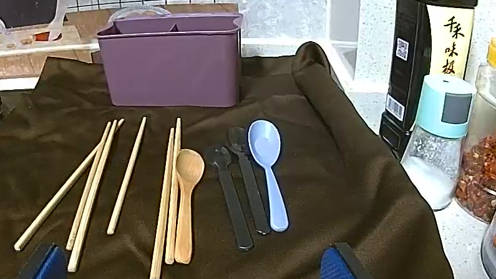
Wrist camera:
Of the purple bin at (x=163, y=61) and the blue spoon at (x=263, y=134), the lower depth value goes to the blue spoon.
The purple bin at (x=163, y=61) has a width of 7.2 inches.
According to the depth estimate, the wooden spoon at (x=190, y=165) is 15.0 inches from the camera.
